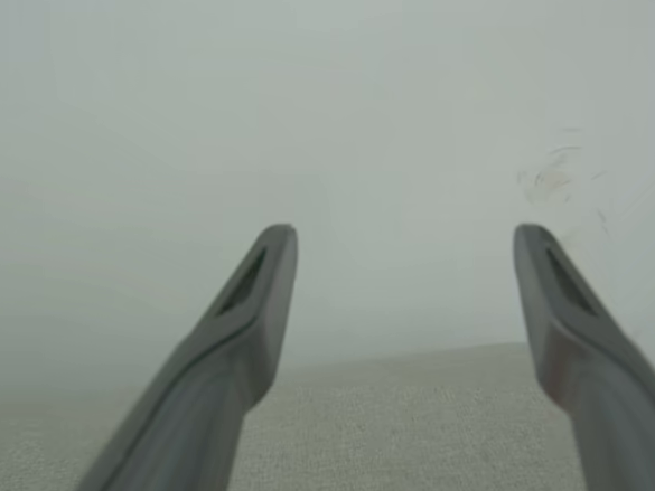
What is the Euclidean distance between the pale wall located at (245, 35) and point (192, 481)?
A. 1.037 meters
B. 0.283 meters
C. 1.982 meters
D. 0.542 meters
D
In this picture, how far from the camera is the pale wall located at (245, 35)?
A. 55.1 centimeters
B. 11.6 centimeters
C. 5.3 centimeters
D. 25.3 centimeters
A
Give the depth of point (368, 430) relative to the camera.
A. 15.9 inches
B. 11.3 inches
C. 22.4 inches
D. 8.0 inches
A
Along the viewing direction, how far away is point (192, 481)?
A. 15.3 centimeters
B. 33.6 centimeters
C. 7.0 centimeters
C
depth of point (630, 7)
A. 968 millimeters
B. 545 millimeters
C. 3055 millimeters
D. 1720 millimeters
B
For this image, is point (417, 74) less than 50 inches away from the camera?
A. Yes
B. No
A
